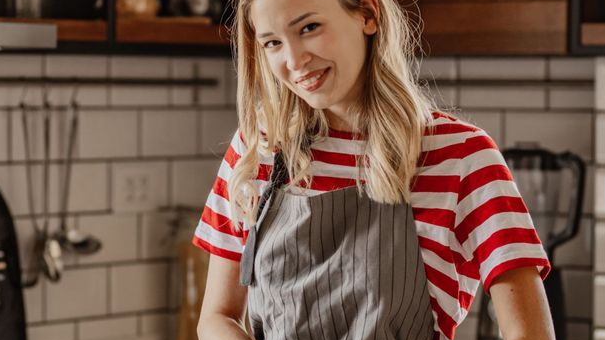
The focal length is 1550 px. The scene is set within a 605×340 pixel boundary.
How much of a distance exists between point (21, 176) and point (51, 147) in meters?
0.11

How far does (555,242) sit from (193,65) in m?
1.08

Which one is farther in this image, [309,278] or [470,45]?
[470,45]

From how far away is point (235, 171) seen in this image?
2.15m

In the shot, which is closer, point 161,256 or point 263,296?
point 263,296

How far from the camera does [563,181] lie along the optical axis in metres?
3.59

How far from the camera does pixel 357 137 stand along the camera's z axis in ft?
6.88

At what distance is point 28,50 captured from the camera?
3389mm

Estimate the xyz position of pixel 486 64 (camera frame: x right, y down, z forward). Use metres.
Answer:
(0.44, -0.25, 3.74)

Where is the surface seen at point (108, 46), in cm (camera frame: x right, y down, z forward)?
(-43, -28, 345)

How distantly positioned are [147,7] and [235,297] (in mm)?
1571

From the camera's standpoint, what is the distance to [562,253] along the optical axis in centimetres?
367

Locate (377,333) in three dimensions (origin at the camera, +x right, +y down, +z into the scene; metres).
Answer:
(0.10, 0.21, 2.02)

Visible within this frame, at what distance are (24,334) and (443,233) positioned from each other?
1707 millimetres

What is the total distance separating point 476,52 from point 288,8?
1.59m

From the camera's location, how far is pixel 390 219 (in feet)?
6.71

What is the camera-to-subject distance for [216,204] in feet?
7.22

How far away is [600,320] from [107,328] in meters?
1.19

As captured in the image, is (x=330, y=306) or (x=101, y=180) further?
(x=101, y=180)

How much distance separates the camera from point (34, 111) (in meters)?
3.56

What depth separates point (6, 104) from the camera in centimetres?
350
